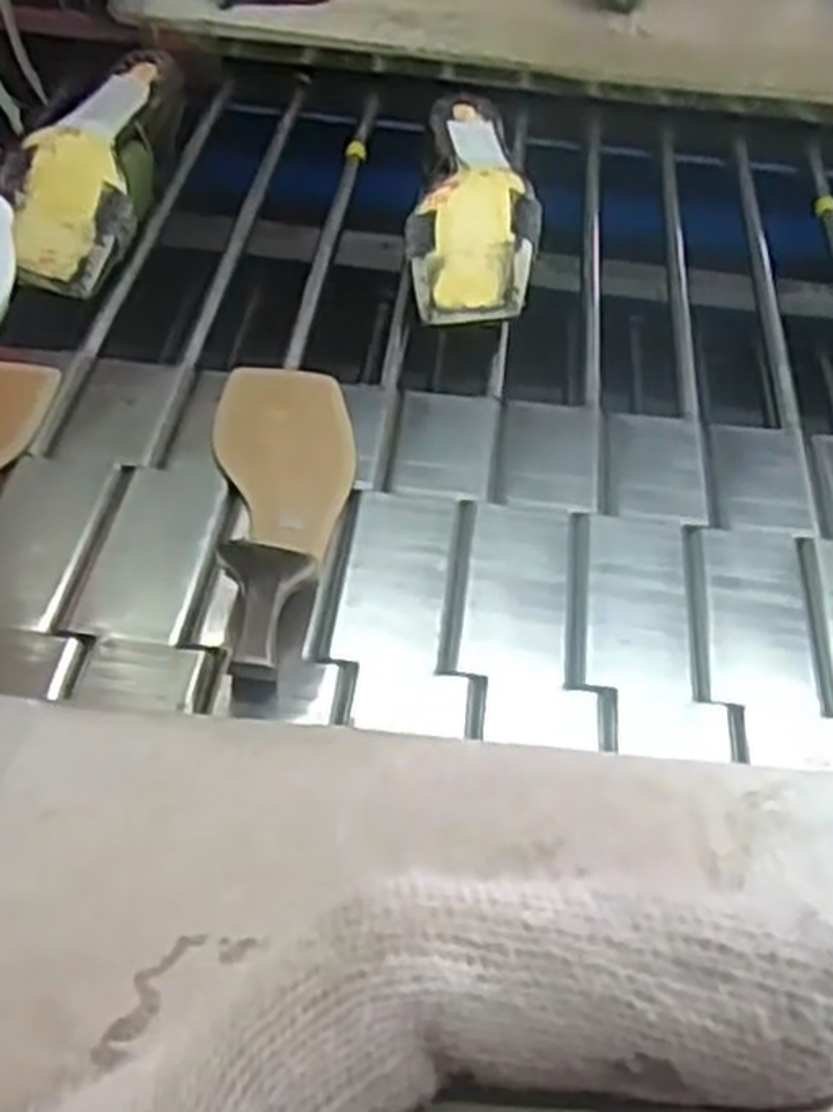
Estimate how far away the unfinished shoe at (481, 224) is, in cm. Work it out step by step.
Opposite edges: (469, 95), (469, 323)
Actual span across the line of sight ≈ 15.9 cm
Span in pixels = 323 - 95 = 228 px
Focal length ≈ 1100 px
Distance from the camera = focal length · actual span / span in pixels = 1100 · 15.9 / 228 = 76.7 cm
